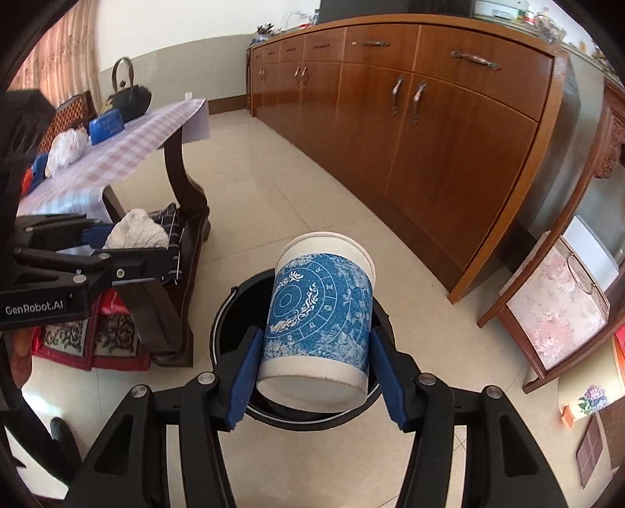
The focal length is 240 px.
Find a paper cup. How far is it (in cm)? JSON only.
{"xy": [315, 355], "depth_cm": 9.5}
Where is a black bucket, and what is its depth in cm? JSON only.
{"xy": [244, 309], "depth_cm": 35.4}
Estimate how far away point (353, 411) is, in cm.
23.1
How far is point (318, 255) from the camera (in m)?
0.131
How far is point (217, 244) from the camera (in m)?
0.739
